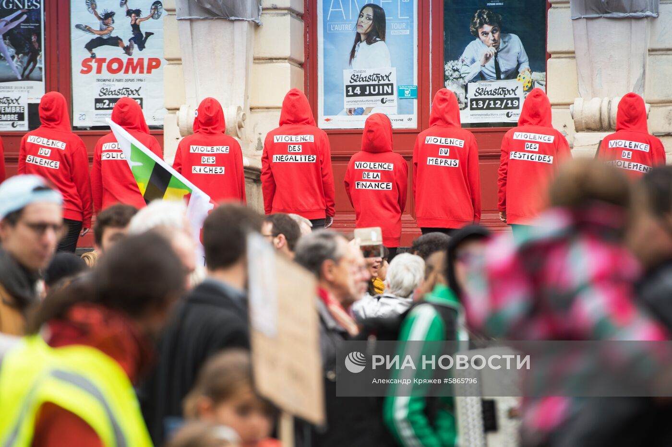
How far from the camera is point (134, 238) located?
19.0 feet

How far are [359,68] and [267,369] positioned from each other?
1892 cm

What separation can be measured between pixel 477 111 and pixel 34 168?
6.45 metres

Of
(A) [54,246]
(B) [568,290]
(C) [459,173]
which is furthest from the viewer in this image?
(C) [459,173]

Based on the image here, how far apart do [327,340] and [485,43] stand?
51.8 feet

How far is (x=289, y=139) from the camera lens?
1964 centimetres

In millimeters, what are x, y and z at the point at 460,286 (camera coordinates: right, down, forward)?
(495, 252, 7867)

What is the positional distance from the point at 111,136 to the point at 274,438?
499 inches

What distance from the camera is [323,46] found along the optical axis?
24.3 meters

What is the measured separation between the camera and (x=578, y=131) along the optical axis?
20953mm

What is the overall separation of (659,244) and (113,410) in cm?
147

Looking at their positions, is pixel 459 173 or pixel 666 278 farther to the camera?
pixel 459 173

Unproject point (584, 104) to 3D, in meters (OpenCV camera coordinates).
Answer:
(2.61, -1.25, 20.73)

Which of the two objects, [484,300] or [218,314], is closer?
[484,300]

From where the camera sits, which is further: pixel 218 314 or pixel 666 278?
pixel 218 314

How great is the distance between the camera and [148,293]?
5.57 meters

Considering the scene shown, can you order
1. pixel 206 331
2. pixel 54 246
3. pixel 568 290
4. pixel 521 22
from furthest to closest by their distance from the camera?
pixel 521 22 → pixel 54 246 → pixel 206 331 → pixel 568 290

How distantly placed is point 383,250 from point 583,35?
16.1 ft

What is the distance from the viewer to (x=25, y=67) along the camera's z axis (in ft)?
84.6

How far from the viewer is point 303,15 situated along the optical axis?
24000mm

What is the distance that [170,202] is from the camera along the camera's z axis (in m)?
8.69

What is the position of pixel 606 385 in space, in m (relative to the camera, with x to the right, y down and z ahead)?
(0.64, 0.38, 4.64)

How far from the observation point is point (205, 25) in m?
22.3
